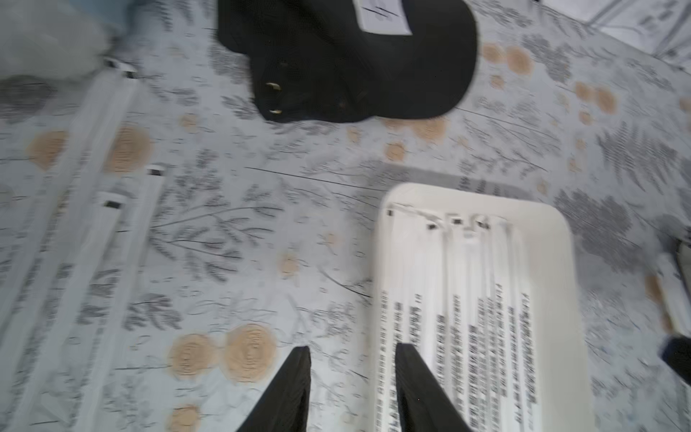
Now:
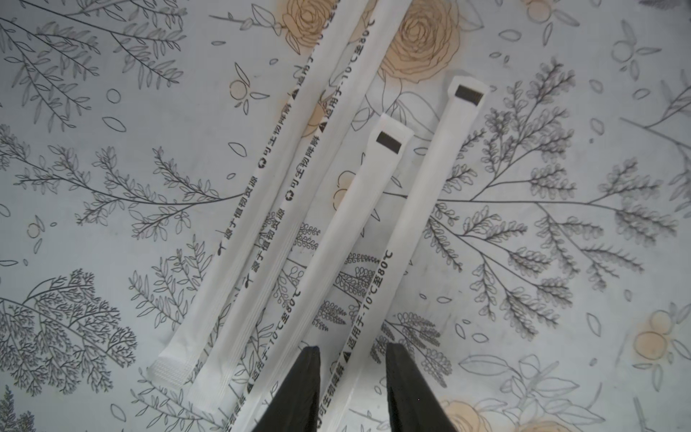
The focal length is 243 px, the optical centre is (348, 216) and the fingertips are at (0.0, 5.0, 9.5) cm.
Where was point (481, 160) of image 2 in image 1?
[175, 201]
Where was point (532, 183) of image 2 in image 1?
[206, 205]
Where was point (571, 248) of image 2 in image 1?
[235, 231]
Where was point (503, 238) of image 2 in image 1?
[197, 236]
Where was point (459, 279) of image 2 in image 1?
[175, 265]
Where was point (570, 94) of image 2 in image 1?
[216, 161]
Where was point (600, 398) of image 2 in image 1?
[270, 301]
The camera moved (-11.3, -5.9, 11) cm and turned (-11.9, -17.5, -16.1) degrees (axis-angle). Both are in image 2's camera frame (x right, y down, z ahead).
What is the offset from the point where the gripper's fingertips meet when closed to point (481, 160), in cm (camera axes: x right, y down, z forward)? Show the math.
Same point in image 1: (175, 201)
Lens distortion: small
With the camera's turn undone = (175, 201) rotated by (11.9, 17.5, 16.1) degrees = (279, 121)
Parallax in x = 279 − 481 = -202 px
Pixels from centre = 279 − 348 = -69 px
Depth = (focal length × move right − pixels from centre × move ahead) ÷ parallax = (243 × (-11.3) − (-69) × 11) ÷ (-202) = (-2745.9 − (-759)) ÷ (-202) = -1986.9 ÷ (-202) = 9.8 cm
Right of the camera = (x − centre x) × depth ÷ focal length = (481 − 348) × 9.8 ÷ 243 = 5.4 cm
Down from the camera = (y − centre y) × depth ÷ focal length = (160 − 216) × 9.8 ÷ 243 = -2.3 cm
Offset = (right, down, depth) − fingertips = (5.4, -2.3, 9.8) − (0.0, 5.0, 9.5) = (5.4, -7.3, 0.3) cm
Between the fingers? no
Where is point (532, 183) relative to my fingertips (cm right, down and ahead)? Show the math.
Same point in image 1: (206, 205)
Lens distortion: small
With the camera's turn undone = (206, 205) rotated by (11.9, 17.5, 16.1) degrees = (303, 131)
Parallax in x = 303 − 532 = -229 px
Pixels from centre = 303 − 348 = -45 px
Depth = (focal length × move right − pixels from centre × move ahead) ÷ parallax = (243 × (-11.3) − (-45) × 11) ÷ (-229) = (-2745.9 − (-495)) ÷ (-229) = -2250.9 ÷ (-229) = 9.8 cm
Right of the camera = (x − centre x) × depth ÷ focal length = (532 − 348) × 9.8 ÷ 243 = 7.4 cm
Down from the camera = (y − centre y) × depth ÷ focal length = (183 − 216) × 9.8 ÷ 243 = -1.3 cm
Offset = (right, down, depth) − fingertips = (7.4, -1.3, 9.8) − (0.0, 5.0, 9.5) = (7.4, -6.3, 0.3) cm
Between the fingers? no
